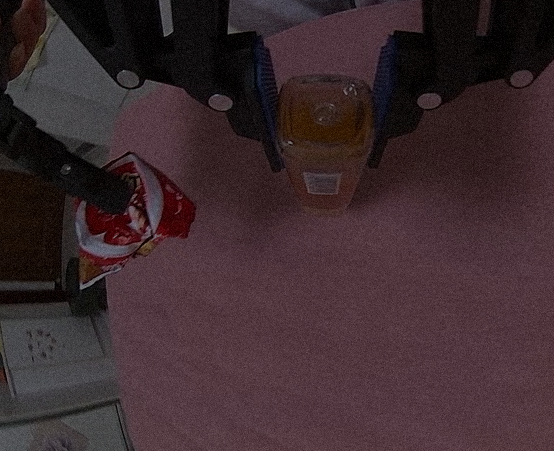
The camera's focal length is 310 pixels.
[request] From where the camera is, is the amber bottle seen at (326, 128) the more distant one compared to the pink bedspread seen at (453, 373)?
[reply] no
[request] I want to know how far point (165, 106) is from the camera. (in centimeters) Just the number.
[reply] 39.5
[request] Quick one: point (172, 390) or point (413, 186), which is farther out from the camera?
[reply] point (172, 390)
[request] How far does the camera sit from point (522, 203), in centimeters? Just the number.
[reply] 15.8
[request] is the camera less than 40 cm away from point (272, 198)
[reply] yes
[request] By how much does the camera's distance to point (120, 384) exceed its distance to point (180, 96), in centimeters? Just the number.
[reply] 9.0
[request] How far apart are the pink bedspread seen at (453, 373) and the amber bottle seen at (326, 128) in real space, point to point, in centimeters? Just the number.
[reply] 19.1
